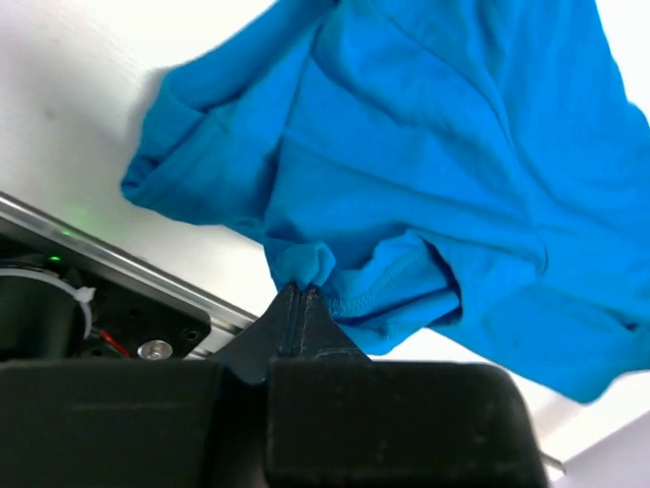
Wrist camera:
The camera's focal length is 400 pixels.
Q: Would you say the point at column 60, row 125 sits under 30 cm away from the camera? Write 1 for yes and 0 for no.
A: 1
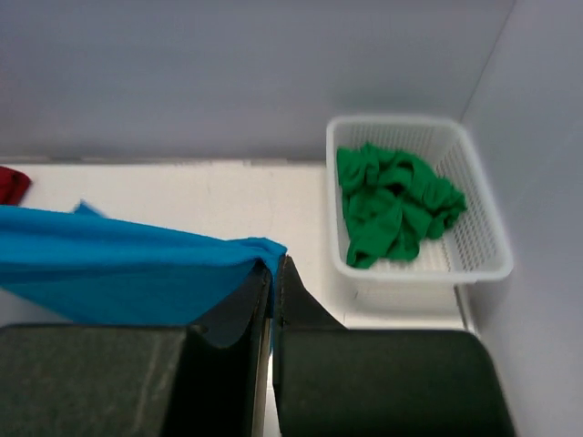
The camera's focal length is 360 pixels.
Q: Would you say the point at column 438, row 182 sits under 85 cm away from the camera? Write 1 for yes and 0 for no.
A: 1
